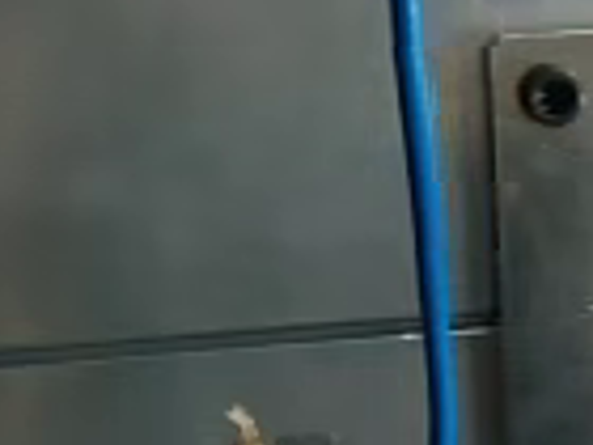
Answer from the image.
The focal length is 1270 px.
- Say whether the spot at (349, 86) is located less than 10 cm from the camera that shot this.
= no
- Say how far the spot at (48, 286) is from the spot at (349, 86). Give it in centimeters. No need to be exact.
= 6
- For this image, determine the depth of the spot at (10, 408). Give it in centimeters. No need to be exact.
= 23
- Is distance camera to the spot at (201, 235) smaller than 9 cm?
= no
